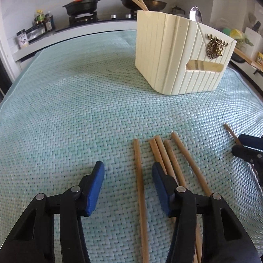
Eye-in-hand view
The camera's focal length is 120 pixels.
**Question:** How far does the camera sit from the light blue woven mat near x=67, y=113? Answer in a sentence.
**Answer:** The light blue woven mat near x=67, y=113 appears at a camera distance of 163 millimetres.

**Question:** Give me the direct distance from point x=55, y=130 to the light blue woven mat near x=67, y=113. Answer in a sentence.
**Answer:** Measured point to point, point x=55, y=130 and the light blue woven mat near x=67, y=113 are 32 millimetres apart.

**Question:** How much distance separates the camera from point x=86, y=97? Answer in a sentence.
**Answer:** Looking through the camera, point x=86, y=97 is about 183 millimetres away.

